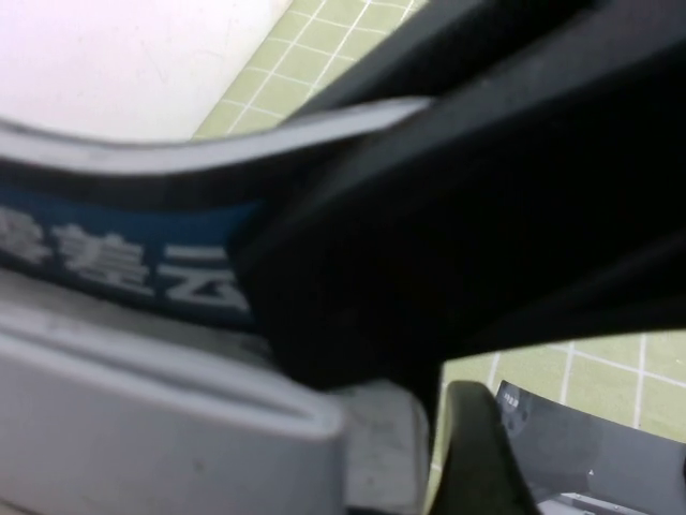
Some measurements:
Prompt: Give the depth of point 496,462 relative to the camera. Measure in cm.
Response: 8.4 centimetres

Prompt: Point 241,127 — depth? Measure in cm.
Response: 55.2 centimetres

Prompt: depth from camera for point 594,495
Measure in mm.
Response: 298 millimetres

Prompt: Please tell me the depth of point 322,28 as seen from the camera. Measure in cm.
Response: 65.0 centimetres

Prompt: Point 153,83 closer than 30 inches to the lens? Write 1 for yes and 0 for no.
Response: 1

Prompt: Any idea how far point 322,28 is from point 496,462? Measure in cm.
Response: 62.4 centimetres

